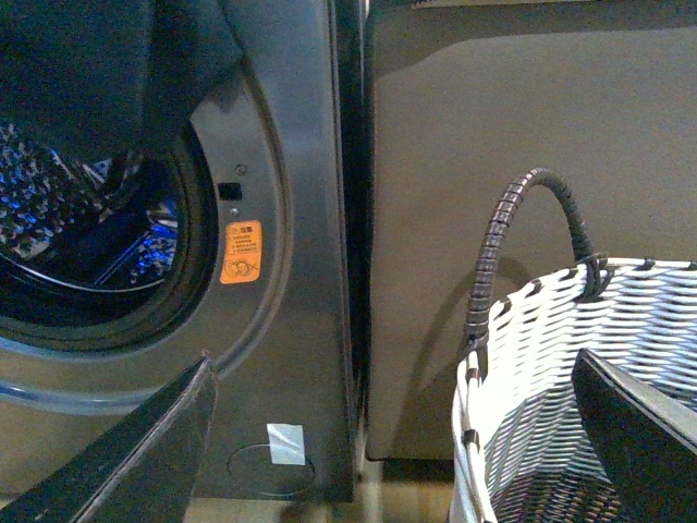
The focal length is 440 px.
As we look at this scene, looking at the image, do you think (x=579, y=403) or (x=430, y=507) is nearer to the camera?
(x=579, y=403)

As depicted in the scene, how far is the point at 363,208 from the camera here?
1.253 feet

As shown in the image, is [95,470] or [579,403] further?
[579,403]

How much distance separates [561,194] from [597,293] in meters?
0.084

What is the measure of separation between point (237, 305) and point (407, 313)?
15.7 centimetres

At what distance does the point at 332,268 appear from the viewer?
1.193ft

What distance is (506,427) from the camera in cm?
34.1

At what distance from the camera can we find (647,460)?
7.9cm

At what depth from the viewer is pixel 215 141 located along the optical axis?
1.040ft

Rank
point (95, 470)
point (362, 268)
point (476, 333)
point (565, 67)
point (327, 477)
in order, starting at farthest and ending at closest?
point (327, 477), point (362, 268), point (565, 67), point (476, 333), point (95, 470)

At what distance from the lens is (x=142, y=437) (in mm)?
71

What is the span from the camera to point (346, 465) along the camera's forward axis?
49.3 cm

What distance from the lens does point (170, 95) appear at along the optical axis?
29.8 centimetres

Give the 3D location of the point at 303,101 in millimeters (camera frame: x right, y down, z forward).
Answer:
(-31, -113, 297)

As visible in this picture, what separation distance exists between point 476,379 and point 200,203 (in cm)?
25.1

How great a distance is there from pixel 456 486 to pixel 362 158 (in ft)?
0.834

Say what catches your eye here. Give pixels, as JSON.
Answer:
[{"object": "white woven basket", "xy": [566, 360]}, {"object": "clothes", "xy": [98, 65]}]

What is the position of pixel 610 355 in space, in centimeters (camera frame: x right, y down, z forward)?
(21.0, 7.1, 34.5)
